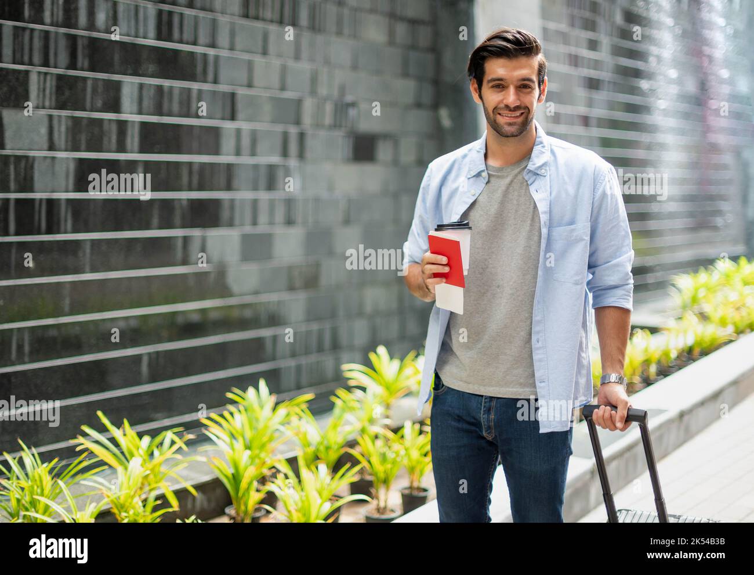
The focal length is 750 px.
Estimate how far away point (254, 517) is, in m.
3.989
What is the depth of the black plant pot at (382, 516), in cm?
400.0
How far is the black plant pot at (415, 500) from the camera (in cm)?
407.4
